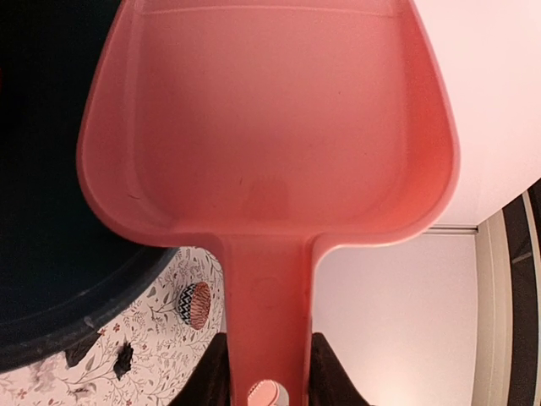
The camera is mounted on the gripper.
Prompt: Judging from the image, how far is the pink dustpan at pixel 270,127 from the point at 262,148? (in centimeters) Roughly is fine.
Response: approximately 1 centimeter

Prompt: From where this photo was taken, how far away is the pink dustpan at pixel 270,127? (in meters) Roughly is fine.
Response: approximately 0.11 meters

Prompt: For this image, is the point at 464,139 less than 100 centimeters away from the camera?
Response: yep

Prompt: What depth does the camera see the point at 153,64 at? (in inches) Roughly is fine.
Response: approximately 4 inches

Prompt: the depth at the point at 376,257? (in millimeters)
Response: approximately 960 millimeters

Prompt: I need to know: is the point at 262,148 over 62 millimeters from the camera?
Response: yep

